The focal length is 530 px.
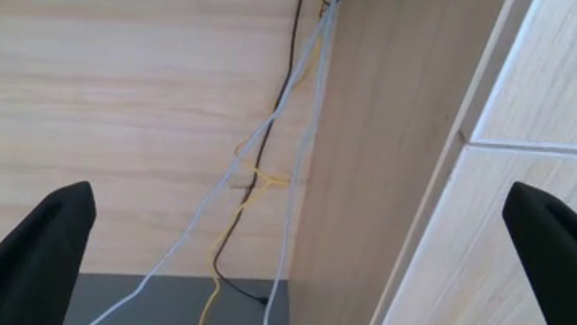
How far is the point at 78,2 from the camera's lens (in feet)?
2.674

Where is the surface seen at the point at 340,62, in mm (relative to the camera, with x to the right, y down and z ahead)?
(71, -135, 780)

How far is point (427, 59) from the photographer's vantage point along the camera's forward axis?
439 mm

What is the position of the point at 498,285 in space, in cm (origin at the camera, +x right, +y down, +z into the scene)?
(17.0, 10.1, 44.2)

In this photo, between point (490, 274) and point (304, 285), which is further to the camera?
point (304, 285)

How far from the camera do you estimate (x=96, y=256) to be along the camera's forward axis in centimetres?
117.8

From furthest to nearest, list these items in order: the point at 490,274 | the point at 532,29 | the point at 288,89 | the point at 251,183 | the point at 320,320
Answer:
the point at 251,183, the point at 288,89, the point at 320,320, the point at 490,274, the point at 532,29

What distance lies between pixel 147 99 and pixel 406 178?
0.580 metres

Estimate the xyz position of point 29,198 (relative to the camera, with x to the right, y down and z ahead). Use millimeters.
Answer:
(-514, 73, 1063)

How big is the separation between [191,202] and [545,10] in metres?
0.859

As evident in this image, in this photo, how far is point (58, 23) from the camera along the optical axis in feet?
2.736

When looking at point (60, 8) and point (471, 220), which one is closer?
point (471, 220)

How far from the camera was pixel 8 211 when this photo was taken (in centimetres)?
107.8

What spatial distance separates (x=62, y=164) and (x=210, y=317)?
1.438ft

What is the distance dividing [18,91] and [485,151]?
0.803 m

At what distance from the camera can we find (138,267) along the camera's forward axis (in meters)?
1.197

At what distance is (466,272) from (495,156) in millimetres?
121

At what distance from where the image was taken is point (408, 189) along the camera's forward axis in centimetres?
45.2

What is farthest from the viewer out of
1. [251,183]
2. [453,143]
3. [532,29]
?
[251,183]

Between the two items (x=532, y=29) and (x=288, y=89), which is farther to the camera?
(x=288, y=89)

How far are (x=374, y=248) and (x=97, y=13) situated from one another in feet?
1.822

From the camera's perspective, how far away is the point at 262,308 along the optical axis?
116.7cm

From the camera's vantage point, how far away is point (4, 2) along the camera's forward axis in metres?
0.812
